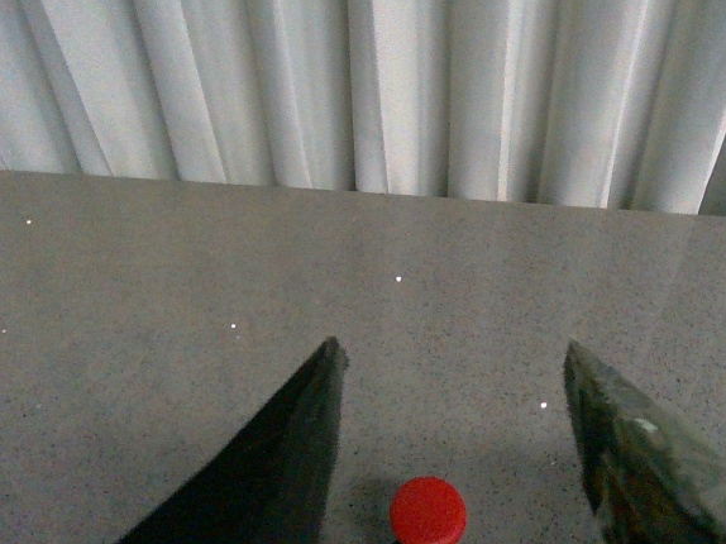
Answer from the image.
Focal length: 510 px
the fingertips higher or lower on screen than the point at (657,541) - higher
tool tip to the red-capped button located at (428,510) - 17.6 cm
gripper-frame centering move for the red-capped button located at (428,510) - 0.3 cm right, then 16.1 cm down
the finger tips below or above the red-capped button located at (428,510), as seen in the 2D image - above
